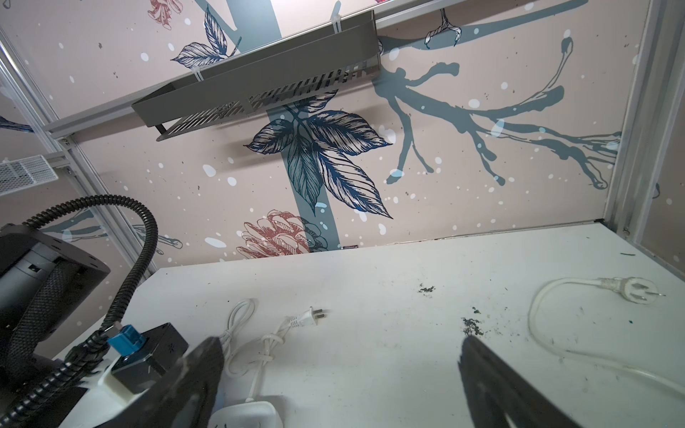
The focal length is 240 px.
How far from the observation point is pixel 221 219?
2.169ft

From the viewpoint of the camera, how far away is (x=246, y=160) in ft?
1.91

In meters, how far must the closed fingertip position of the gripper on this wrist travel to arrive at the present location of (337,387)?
0.28

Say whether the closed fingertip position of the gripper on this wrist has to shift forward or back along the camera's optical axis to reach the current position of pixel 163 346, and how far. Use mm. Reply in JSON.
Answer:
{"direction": "forward", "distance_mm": 78}

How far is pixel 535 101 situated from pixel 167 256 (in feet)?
3.27

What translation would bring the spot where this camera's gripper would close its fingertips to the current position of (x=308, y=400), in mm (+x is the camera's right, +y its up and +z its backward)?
(-43, -183, -219)

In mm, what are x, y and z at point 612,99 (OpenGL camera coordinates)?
(459, 175, -405)

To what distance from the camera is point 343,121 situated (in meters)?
0.51

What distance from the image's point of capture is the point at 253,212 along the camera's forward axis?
63.6 centimetres

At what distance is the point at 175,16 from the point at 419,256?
66.8cm

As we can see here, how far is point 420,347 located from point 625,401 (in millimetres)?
200

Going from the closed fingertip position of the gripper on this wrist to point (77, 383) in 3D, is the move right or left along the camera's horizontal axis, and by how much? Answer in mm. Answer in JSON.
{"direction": "left", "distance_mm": 197}

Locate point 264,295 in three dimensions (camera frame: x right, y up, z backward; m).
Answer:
(-0.164, -0.171, -0.514)

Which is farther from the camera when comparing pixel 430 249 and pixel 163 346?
pixel 430 249

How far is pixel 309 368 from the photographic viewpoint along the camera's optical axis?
1.149 feet

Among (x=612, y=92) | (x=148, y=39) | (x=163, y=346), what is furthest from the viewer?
(x=148, y=39)

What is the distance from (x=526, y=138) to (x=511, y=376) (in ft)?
1.70

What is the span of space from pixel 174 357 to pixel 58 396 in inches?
3.60

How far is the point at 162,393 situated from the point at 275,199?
1.846 feet

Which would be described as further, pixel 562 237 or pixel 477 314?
pixel 562 237

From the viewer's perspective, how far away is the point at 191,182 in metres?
0.63

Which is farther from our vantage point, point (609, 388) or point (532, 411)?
point (609, 388)

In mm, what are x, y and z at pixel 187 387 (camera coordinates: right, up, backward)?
(-47, -51, -73)

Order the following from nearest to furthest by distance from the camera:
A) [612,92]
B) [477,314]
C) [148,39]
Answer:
[477,314] → [612,92] → [148,39]

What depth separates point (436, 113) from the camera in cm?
46.8

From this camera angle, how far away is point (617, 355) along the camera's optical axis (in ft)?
0.90

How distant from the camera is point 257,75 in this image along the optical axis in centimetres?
33.1
